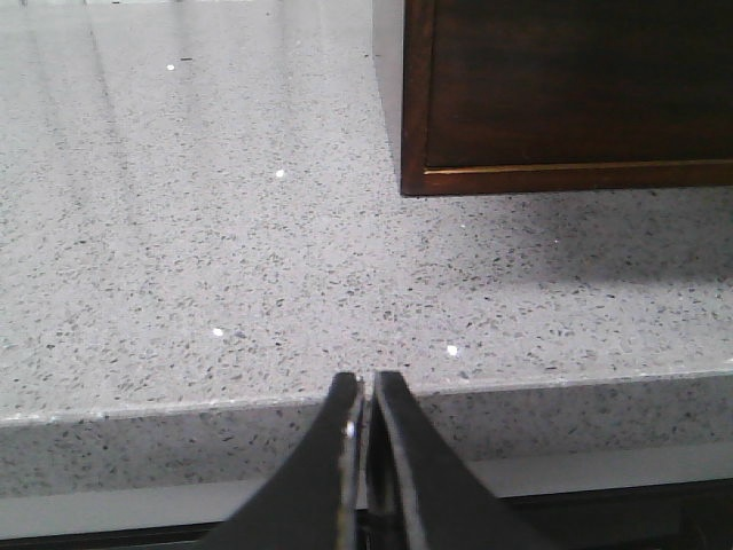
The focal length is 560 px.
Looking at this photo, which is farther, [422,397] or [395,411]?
[422,397]

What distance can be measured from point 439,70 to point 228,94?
0.228 m

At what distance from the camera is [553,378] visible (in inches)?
7.39

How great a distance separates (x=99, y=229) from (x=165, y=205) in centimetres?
3.3

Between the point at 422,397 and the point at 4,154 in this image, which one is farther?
the point at 4,154

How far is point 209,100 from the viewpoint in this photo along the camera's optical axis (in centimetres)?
41.9

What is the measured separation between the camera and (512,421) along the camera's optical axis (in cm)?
19.1

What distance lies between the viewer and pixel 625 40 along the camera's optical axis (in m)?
0.244

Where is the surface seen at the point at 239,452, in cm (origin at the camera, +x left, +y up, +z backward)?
(4.3, -6.7, -19.0)

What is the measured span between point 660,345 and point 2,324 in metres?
0.242

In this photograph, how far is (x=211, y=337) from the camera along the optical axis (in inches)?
8.20

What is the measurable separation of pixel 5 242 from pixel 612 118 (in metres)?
0.287

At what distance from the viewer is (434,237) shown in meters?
0.259

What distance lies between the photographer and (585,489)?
0.695 ft

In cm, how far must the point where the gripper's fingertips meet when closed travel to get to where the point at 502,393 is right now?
8.3

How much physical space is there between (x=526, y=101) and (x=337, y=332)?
0.138 metres

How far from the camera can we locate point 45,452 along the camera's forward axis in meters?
0.185

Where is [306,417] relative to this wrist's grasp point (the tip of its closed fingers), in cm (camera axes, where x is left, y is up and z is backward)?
(2.0, -2.1, -6.9)

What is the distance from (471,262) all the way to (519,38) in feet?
0.321

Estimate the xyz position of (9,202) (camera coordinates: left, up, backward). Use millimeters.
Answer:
(186, 26, -296)

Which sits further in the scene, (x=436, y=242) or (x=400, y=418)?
(x=436, y=242)

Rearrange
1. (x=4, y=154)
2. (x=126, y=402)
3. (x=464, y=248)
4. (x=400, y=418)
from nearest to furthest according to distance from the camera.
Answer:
(x=400, y=418) < (x=126, y=402) < (x=464, y=248) < (x=4, y=154)

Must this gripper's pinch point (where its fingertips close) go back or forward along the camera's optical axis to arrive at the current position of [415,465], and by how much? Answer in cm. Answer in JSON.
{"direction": "back", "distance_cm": 3.8}

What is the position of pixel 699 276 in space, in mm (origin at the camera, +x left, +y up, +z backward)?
(-134, -10, -230)

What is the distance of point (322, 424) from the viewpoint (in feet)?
0.295

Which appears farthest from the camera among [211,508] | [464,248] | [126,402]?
[464,248]

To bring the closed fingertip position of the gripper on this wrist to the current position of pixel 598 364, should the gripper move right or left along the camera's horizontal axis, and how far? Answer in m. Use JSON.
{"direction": "right", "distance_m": 0.079}
